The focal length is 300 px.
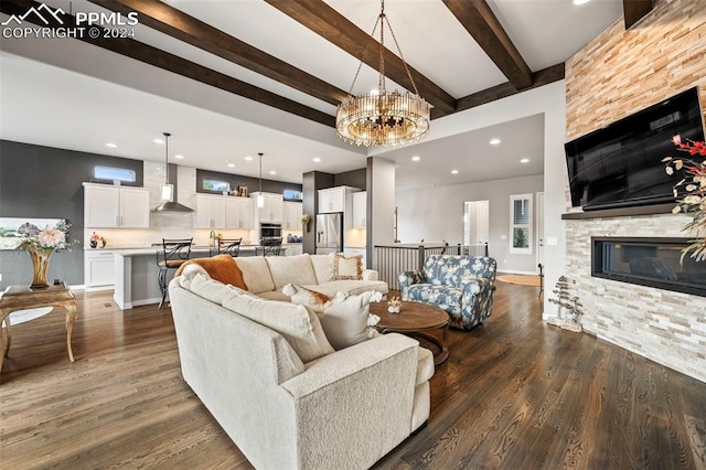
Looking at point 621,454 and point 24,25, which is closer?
point 621,454

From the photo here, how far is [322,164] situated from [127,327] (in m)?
5.07

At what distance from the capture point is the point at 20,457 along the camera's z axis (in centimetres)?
164

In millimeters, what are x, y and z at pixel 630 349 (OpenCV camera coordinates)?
(2929, 1205, 3121)

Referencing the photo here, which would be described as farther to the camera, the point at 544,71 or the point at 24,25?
the point at 544,71

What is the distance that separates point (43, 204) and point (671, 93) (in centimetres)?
969

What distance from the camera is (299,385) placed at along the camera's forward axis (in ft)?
3.98

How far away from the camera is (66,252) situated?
242 inches

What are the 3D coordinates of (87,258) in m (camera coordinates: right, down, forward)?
(-5.53, 0.49, 6.16)

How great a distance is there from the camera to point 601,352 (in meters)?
3.11

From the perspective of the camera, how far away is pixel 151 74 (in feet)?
11.9

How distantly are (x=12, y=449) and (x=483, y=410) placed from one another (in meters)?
2.90

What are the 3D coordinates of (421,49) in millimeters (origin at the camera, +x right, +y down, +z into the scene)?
(838, -2260, 3594)

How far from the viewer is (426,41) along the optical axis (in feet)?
11.3

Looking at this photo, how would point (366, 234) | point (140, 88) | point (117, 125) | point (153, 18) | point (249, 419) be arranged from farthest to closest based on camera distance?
point (366, 234)
point (117, 125)
point (140, 88)
point (153, 18)
point (249, 419)

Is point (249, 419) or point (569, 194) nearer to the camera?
point (249, 419)

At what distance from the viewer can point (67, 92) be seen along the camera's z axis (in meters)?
3.60

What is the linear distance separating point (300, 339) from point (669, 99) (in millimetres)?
3601

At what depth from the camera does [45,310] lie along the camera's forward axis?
452 cm

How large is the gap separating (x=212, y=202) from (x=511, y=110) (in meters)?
7.13

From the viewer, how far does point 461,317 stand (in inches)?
143

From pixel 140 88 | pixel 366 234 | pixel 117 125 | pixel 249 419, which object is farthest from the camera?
pixel 366 234

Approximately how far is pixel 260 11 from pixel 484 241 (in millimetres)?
8841
